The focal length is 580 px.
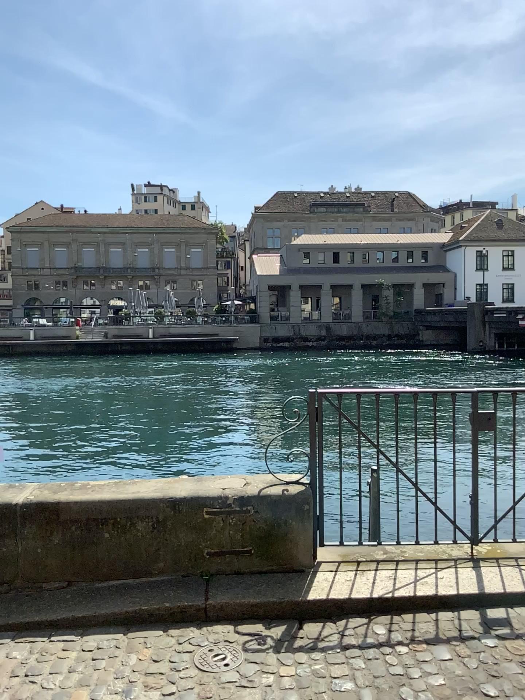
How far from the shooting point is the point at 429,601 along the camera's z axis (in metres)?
3.06

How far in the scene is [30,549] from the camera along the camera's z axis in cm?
335

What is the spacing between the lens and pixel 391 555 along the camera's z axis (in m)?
3.60

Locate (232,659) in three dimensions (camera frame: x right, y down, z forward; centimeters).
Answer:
(-14, 141, 263)

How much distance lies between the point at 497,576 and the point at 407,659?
2.98ft

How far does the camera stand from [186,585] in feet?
10.8

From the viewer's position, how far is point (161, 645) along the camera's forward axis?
279 centimetres

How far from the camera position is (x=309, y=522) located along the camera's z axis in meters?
3.47

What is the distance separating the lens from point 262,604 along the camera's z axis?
3074 mm

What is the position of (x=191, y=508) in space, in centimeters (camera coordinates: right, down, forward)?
(-42, 94, 342)

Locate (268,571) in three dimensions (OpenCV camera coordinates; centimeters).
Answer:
(3, 131, 341)

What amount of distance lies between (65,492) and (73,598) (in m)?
0.58

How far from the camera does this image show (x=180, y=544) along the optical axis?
3.41 metres

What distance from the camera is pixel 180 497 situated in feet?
11.2
